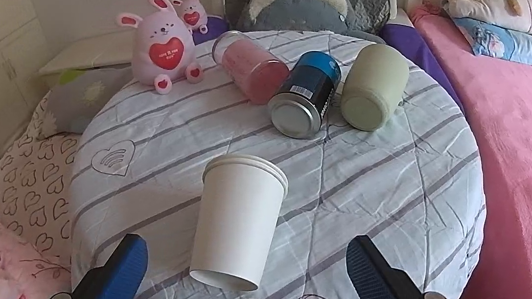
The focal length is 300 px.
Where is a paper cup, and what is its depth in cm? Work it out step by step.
Location: (237, 221)
Edges: (197, 216), (275, 228)
Span in the image = √((275 − 197)² + (228 − 216)²) = 79 px
Actual span ≈ 6.0 cm
Depth = focal length × actual span ÷ span in the image = 300 × 6.0 ÷ 79 = 22.8 cm
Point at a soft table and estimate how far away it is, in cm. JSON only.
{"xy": [398, 177], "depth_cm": 28.4}
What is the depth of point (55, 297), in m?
0.071
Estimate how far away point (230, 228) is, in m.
0.211
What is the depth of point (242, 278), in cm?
19.6
